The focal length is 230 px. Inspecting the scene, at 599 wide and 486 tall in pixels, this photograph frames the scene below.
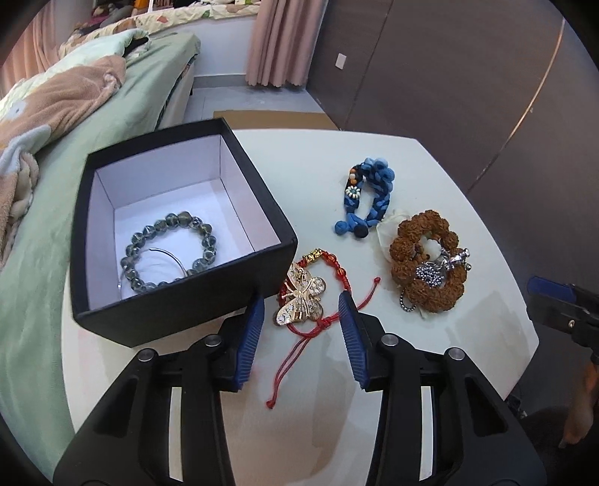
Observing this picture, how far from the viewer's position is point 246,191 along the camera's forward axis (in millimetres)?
135

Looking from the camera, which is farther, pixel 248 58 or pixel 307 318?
pixel 248 58

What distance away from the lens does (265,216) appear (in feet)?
0.385

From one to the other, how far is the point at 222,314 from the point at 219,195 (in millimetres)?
97

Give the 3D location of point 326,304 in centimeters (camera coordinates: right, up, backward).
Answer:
(1.8, -4.2, -14.5)

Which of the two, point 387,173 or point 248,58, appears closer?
point 387,173

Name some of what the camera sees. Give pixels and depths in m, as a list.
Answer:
- white table (430, 168): 0.280 m
- gold filigree butterfly charm (301, 299): 0.142 m

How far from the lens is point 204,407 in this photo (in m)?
0.046

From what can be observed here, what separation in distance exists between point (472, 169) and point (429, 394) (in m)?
0.663

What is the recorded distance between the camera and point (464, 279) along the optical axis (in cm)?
16.5

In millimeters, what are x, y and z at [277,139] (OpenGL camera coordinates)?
(-25, 112, -238)

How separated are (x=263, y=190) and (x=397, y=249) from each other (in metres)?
0.106

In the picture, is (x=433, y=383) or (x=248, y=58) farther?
(x=248, y=58)

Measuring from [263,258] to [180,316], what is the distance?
0.053 meters

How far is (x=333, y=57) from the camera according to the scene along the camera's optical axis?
3.496 ft

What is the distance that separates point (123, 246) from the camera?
0.129 meters

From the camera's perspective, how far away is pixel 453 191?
0.261 metres

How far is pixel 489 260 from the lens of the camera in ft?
0.665
